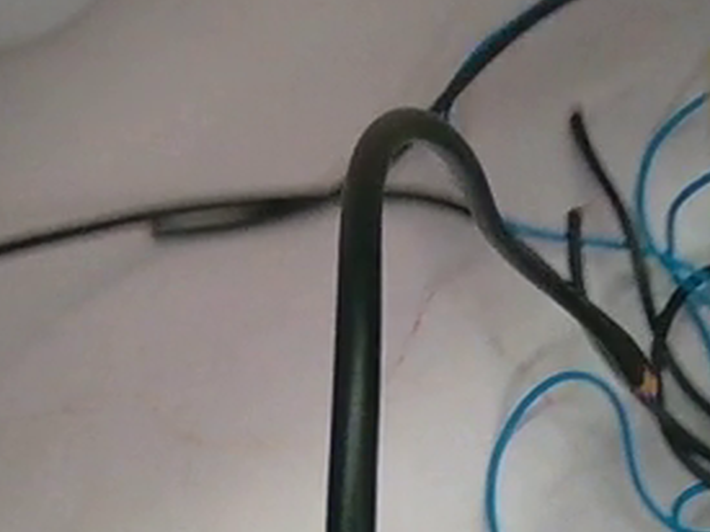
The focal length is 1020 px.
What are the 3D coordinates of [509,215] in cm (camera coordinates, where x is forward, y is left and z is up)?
(24.5, -3.7, 1.2)

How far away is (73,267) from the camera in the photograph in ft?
0.719

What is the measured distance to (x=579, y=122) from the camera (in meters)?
0.253

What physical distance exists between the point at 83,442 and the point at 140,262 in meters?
0.041

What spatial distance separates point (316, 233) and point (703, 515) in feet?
0.365

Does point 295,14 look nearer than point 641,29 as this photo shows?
Yes

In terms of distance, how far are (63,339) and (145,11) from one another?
0.261 feet

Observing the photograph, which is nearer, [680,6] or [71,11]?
[71,11]

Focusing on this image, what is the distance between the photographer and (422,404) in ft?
0.747

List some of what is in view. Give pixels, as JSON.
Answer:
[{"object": "single black cable", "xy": [349, 486]}]

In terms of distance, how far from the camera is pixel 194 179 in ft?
0.756

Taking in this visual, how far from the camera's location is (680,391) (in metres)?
0.241

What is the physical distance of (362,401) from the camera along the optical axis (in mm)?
73

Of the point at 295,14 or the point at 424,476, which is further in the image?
the point at 295,14

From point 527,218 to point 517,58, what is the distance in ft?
0.137

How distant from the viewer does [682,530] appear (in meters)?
0.231

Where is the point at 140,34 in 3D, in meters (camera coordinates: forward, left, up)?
(0.237, 0.050, 0.053)

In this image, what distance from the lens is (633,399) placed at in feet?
0.782
